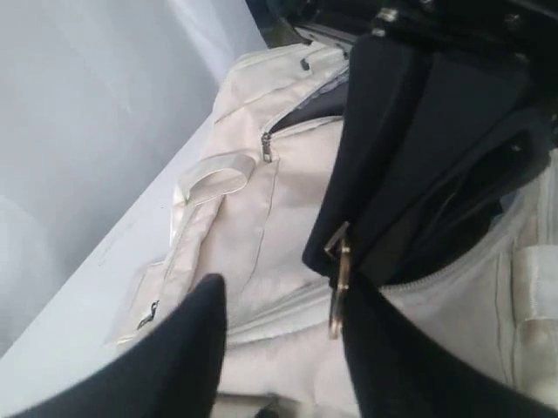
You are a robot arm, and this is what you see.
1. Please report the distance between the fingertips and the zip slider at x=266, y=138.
34.6 cm
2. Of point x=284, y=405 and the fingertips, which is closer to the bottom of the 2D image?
point x=284, y=405
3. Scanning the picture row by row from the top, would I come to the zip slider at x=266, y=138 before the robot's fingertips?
yes
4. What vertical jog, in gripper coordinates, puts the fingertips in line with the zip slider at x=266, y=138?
3.7 cm down
